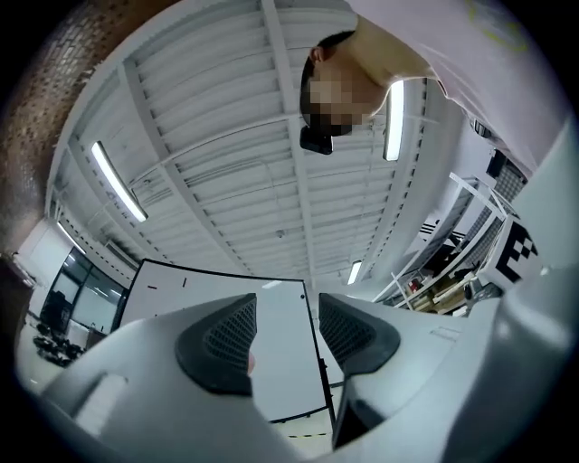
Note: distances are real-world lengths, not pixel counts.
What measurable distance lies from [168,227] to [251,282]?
2.23 m

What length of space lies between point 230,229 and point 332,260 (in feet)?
8.32

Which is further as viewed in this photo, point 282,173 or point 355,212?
point 355,212

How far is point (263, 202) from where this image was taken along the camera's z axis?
6.394ft

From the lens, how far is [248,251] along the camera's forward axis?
8.944 feet

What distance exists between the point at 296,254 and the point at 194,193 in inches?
88.42

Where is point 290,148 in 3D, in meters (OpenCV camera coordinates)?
(0.017, -0.965, 1.470)

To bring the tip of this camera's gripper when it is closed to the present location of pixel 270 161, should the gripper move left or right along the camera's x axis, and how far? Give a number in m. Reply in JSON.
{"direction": "left", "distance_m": 0.233}

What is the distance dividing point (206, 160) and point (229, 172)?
0.32 m

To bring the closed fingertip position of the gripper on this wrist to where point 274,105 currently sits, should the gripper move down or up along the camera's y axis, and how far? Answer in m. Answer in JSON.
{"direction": "up", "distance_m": 1.356}

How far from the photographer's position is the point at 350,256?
10.993 ft

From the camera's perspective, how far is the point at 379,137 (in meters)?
1.43

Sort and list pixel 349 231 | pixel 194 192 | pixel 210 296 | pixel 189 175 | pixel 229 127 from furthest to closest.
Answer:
pixel 349 231
pixel 194 192
pixel 189 175
pixel 229 127
pixel 210 296

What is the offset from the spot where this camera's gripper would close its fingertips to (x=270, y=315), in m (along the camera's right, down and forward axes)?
(-0.125, 0.487, 0.673)

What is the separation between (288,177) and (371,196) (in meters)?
1.48

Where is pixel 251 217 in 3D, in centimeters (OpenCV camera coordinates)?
(-59.6, -20.5, 212.0)

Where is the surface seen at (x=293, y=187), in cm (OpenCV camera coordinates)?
(5.7, -59.5, 184.4)

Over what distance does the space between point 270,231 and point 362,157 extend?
1.85 metres

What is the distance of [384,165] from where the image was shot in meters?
1.72

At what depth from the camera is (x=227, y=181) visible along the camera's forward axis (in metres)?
1.64

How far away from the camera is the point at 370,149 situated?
1551 millimetres

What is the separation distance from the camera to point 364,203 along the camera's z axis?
220.3 cm

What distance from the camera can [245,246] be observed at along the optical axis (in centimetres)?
259.4

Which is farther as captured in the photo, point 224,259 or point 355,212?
point 224,259

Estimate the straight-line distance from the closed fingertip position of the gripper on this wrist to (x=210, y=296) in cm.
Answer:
86.6

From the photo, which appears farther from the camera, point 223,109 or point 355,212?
point 355,212

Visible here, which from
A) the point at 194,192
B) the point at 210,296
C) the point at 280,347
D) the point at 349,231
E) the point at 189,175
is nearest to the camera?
the point at 280,347
